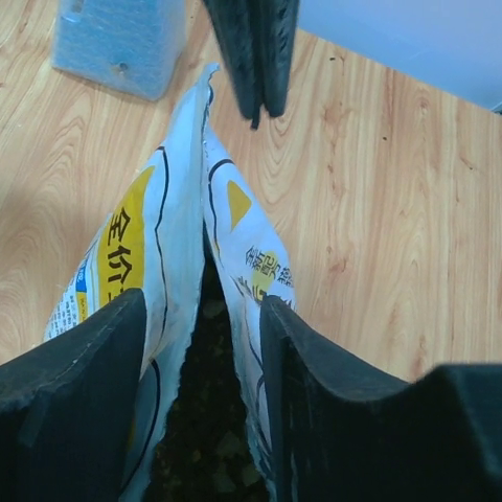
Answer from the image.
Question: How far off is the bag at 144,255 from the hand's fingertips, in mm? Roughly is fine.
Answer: 31 mm

